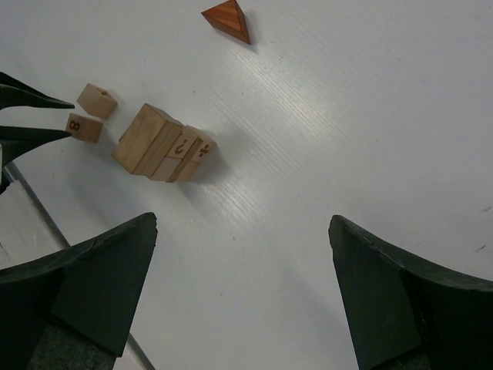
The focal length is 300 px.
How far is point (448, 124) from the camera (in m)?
0.284
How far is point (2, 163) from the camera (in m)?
0.289
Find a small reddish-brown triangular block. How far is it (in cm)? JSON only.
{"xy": [225, 17], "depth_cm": 32.7}
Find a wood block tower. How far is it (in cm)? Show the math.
Pixel: (162, 149)
Endpoints: (149, 178), (178, 122)
Apparent size = √((178 - 149)² + (178 - 122)²) = 63 px
True size ≈ 6.3 cm
Distance = focal length × true size / apparent size = 300 × 6.3 / 63 = 30.0 cm
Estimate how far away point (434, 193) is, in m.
0.287
